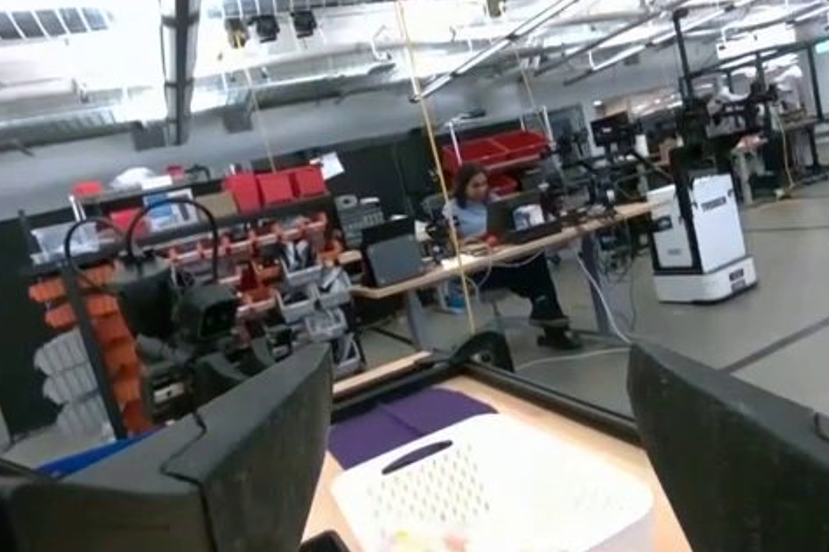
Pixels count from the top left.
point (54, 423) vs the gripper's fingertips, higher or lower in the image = Lower
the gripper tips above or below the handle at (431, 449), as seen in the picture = Above
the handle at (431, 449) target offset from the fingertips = Left 0 inches, down 9 inches, forward 11 inches
